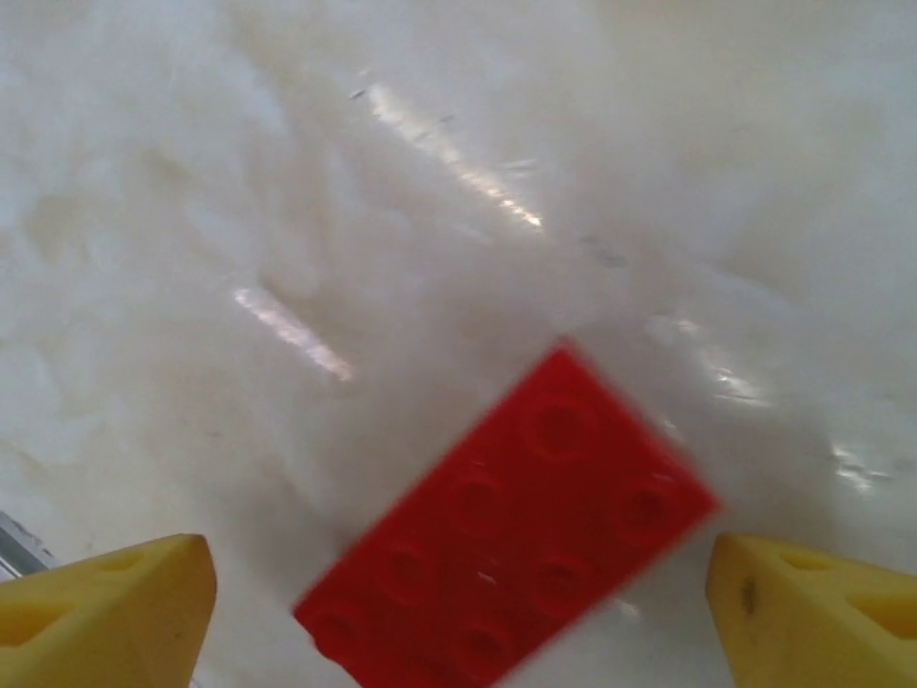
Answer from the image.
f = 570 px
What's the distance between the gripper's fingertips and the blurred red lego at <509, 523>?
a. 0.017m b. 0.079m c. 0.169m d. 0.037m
a
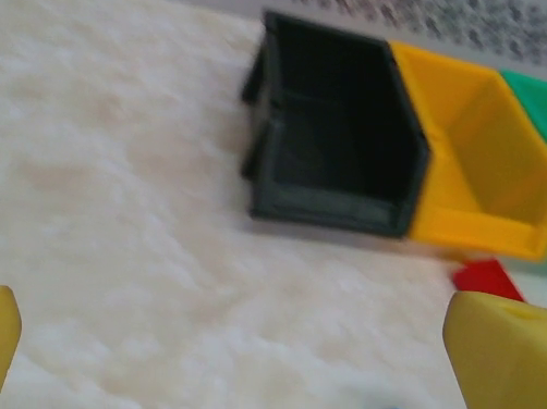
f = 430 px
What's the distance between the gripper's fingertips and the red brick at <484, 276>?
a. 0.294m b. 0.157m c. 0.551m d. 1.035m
a
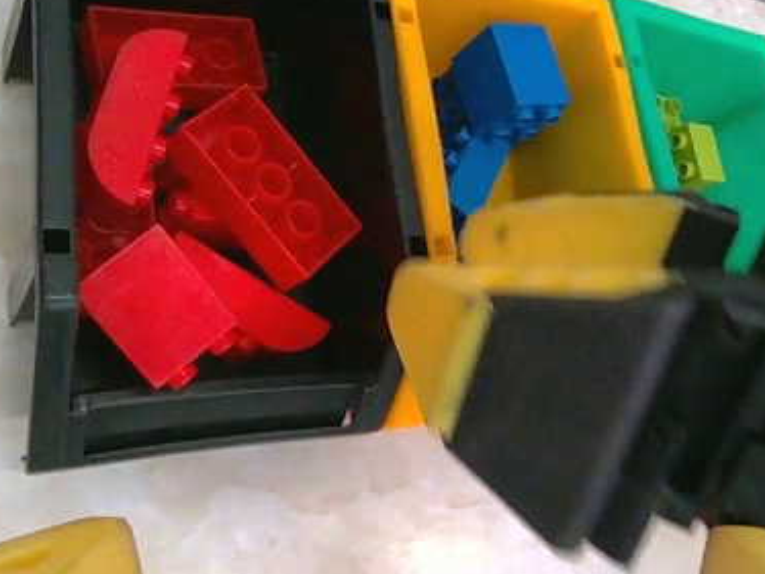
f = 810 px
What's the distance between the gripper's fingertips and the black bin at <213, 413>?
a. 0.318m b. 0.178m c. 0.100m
b
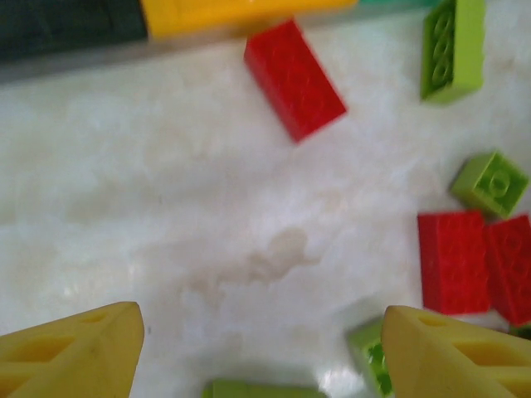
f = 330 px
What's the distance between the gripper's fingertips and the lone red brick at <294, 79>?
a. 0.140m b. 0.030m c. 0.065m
a
